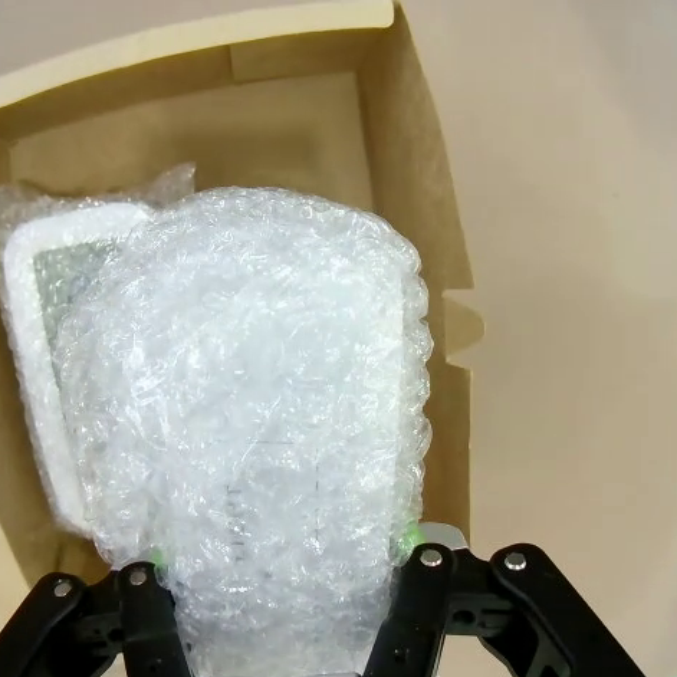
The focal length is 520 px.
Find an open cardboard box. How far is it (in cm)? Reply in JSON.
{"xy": [295, 86], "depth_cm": 23.2}
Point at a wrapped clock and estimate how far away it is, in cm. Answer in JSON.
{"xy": [268, 433], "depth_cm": 11.0}
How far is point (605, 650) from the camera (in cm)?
7.1
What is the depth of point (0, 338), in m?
0.203
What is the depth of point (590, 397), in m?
0.276
